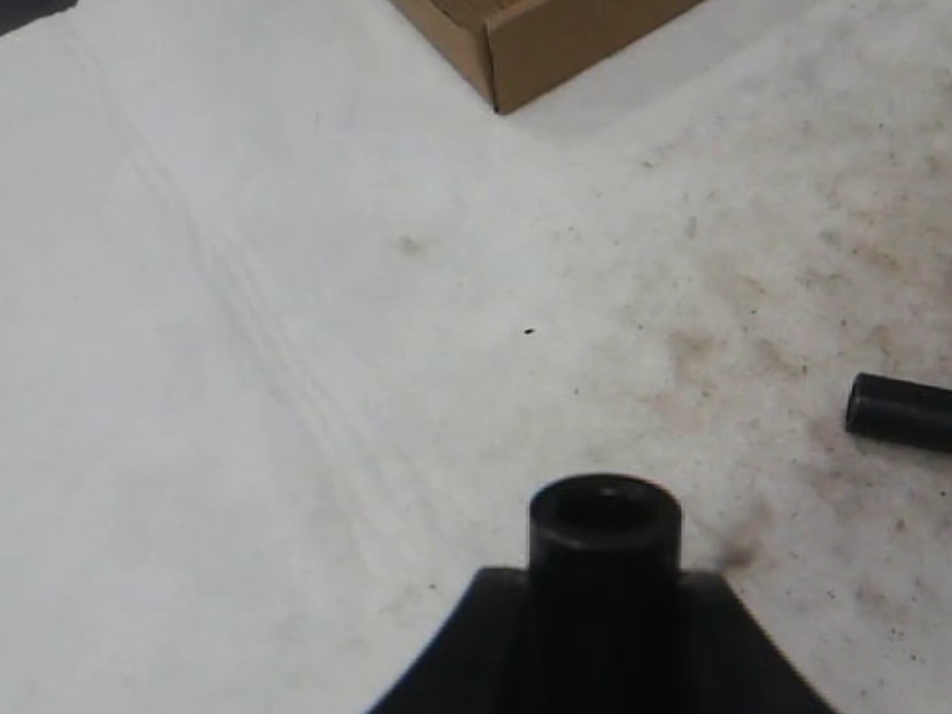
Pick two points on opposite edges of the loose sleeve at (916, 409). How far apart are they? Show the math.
Real span: about 1.7 cm
Endpoints: (909, 445), (921, 385)
Span in the image = sqrt((921 - 909)^2 + (445 - 385)^2) = 61 px
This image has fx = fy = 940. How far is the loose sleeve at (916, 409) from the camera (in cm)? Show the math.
Depth = focal length * real span / span in the image = 940 * 1.7 / 61 = 26.2 cm
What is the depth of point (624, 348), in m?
0.294
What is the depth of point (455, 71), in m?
0.357
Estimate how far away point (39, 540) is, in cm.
27.6
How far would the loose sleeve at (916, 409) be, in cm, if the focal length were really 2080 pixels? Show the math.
Depth = focal length * real span / span in the image = 2080 * 1.7 / 61 = 58.0 cm
